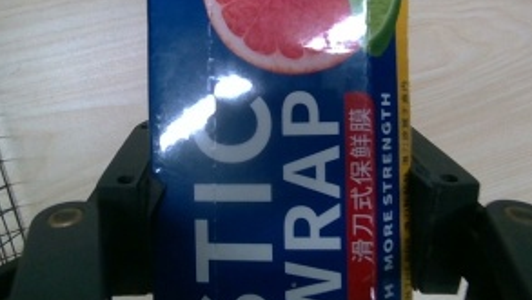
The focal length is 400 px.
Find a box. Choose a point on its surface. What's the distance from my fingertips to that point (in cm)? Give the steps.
Where the fingertips would meet: pixel (266, 146), depth: about 11.4 cm
Box: pixel (278, 80), depth: about 6.4 cm
Ahead = object depth - fingertip depth = 6.4 - 11.4 = -5.0 cm
Right of the fingertips: about -0.2 cm
Down from the fingertips: about -1.4 cm
Total distance = sqrt(ahead^2 + right^2 + down^2) = sqrt((-5.0)^2 + (-0.2)^2 + (-1.4)^2) = 5.2 cm
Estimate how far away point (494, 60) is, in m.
0.256
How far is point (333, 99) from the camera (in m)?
0.064
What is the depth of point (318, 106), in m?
0.064
